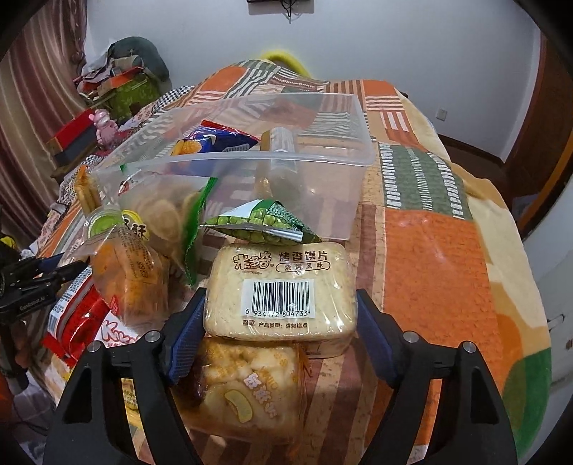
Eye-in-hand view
> What's the z-distance of the bread pack from the camera (m)?
0.103 metres.
> What size is the bread pack along its longest edge (m)?
0.073 metres.
